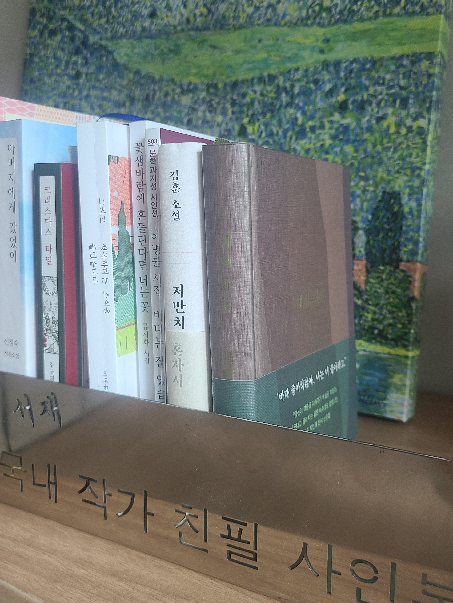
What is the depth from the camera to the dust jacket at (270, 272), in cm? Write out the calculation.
Edges: (274, 149), (281, 425)
Real size parallel to the image plane ~ 14.8 cm
Size in the image = sqrt((281 - 274)**2 + (425 - 149)**2) = 276 px
Focal length ~ 580 px
Depth = focal length * real size / size in the image = 580 * 14.8 / 276 = 31.1 cm
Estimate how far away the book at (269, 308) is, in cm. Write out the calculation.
Edges: (274, 150), (284, 426)
Real size parallel to the image plane ~ 14.7 cm
Size in the image = sqrt((284 - 274)**2 + (426 - 150)**2) = 276 px
Depth = focal length * real size / size in the image = 580 * 14.7 / 276 = 30.9 cm
